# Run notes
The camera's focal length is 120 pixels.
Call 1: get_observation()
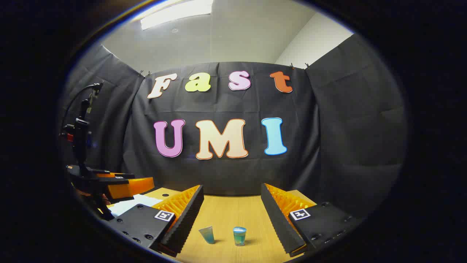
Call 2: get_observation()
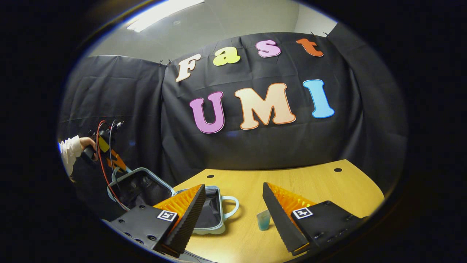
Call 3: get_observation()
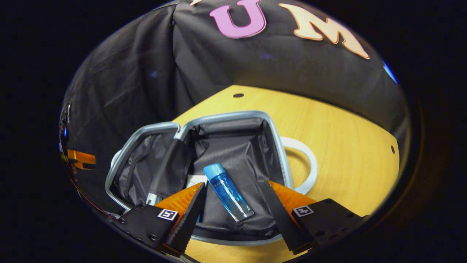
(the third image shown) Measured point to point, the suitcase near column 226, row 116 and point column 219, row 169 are 0.165 m apart.
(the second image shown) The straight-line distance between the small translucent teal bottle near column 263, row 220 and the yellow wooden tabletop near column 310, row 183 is 0.418 m.
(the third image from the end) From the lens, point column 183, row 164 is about 0.776 m away.
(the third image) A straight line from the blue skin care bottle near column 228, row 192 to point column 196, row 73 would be 0.833 m long.
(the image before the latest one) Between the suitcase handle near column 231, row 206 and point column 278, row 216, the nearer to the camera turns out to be point column 278, row 216.
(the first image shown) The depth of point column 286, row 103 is 0.873 m.
